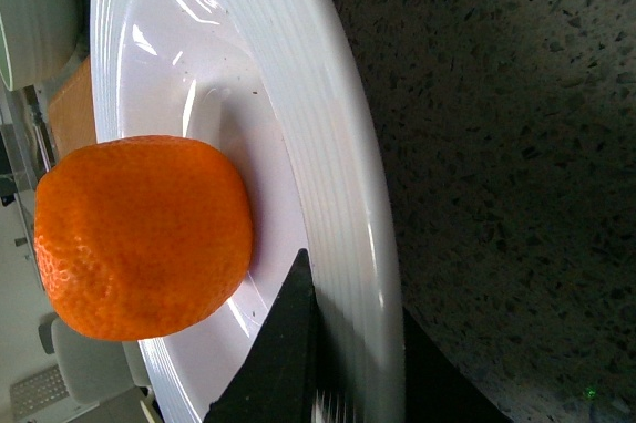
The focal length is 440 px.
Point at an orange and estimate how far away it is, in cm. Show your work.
Location: (144, 217)
Opposite edges: (37, 254), (250, 219)
Apparent size = √((250 − 37)² + (254 − 219)²) = 216 px
Physical size ≈ 6.4 cm
Distance = focal length × physical size ÷ apparent size = 440 × 6.4 ÷ 216 = 13.0 cm
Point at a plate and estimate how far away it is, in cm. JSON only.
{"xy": [221, 49], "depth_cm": 14.4}
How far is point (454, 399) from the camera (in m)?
0.06
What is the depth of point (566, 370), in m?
0.09
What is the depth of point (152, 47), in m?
0.17
